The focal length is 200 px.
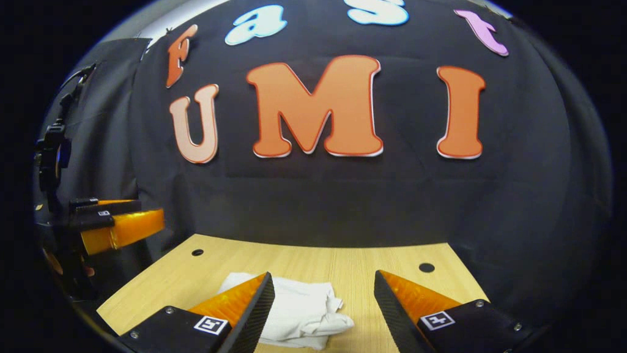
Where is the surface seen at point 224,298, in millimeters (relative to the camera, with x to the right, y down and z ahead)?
(-58, 86, 92)

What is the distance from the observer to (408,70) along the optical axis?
0.409 metres

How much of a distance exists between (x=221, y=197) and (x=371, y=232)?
550 millimetres

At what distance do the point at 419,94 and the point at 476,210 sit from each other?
0.484 metres

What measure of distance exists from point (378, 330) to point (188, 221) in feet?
2.810

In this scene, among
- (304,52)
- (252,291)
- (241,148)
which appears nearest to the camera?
(252,291)

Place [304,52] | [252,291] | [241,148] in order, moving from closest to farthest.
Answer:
[252,291] < [304,52] < [241,148]

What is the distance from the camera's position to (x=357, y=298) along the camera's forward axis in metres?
0.427

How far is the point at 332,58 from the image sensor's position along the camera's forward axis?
43.5 centimetres

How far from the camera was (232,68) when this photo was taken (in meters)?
0.488

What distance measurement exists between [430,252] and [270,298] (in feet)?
2.047

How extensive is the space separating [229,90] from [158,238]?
795mm

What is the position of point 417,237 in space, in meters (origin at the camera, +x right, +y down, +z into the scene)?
(0.368, 0.239, 0.587)

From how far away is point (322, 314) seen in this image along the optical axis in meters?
0.327

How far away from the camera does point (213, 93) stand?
0.527 meters

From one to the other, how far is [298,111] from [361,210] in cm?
37.7

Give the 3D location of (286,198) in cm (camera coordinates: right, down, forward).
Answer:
(-8.5, 7.8, 60.8)

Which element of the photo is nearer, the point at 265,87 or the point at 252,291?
the point at 252,291

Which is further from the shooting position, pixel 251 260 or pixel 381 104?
pixel 251 260

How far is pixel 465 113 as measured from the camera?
0.406 metres

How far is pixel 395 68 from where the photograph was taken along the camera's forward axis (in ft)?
1.361

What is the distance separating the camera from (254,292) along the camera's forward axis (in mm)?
104
